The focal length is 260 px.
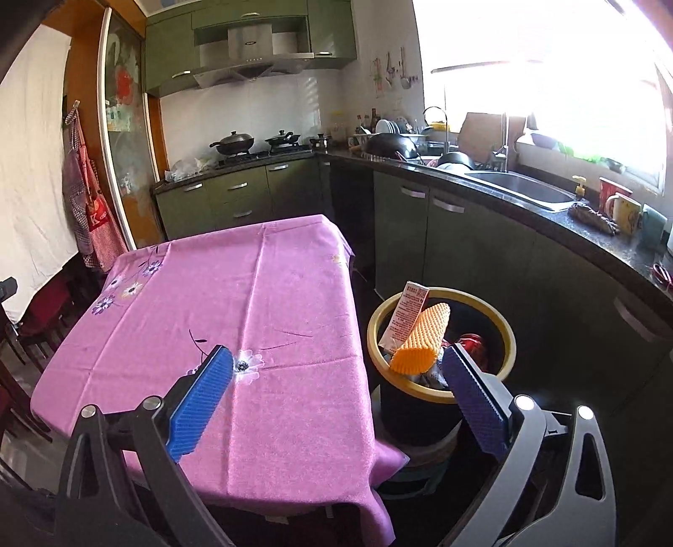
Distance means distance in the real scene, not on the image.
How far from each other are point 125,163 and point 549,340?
2.073 meters

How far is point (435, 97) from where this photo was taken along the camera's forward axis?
4.080ft

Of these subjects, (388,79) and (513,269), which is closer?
(513,269)

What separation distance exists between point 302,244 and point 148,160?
5.918 ft

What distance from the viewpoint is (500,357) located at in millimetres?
323

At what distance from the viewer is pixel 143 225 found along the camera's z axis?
4.339 feet

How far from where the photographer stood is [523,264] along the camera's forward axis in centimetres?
48.7

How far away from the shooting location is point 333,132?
2.189m

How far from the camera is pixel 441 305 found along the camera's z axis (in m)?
0.379

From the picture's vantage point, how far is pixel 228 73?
4.665ft

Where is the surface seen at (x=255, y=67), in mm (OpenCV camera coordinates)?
(-610, -1631, 1455)

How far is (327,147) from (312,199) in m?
0.458

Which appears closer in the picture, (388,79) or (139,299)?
(139,299)

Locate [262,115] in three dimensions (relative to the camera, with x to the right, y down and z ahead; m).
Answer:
(-0.634, -1.441, 1.917)

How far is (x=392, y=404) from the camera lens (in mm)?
394

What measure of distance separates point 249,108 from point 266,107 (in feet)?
0.524

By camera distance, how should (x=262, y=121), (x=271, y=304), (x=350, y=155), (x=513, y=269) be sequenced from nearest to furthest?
(x=271, y=304), (x=513, y=269), (x=350, y=155), (x=262, y=121)
